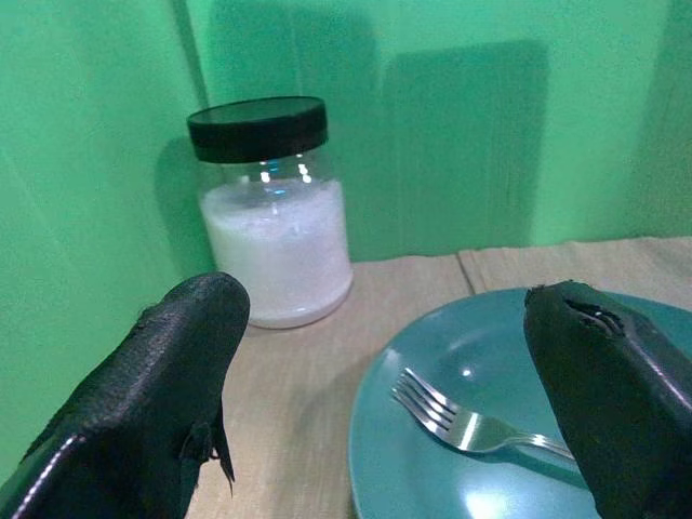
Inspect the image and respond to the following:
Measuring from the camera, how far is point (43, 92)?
20.6cm

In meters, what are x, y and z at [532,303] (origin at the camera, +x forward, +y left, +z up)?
(0.096, -0.040, -0.009)

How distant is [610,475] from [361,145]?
0.328 meters

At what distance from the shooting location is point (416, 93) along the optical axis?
13.76 inches

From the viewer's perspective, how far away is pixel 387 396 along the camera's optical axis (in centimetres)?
22.6

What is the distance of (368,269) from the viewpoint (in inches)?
15.93

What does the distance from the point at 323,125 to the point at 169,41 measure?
0.127 meters

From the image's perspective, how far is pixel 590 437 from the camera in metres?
0.076

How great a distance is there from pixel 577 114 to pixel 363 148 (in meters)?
0.176

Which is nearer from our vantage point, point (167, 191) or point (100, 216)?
point (100, 216)

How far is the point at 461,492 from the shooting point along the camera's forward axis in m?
0.199

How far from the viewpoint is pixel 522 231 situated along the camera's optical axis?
1.334ft

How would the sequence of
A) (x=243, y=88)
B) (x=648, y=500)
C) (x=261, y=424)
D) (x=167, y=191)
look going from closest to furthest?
(x=648, y=500) < (x=261, y=424) < (x=167, y=191) < (x=243, y=88)

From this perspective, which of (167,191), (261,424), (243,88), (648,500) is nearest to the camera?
(648,500)

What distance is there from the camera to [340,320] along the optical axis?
0.340 metres

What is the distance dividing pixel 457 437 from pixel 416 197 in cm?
22.3

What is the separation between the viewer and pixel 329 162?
0.346m

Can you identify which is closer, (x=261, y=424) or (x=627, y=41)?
(x=261, y=424)

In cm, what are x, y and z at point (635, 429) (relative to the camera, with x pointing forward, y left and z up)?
(6.5, -4.3, -2.5)

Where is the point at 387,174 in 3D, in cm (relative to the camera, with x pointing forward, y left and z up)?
(38.1, -3.2, 7.4)

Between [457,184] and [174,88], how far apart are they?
0.783ft

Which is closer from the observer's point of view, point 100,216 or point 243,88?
point 100,216
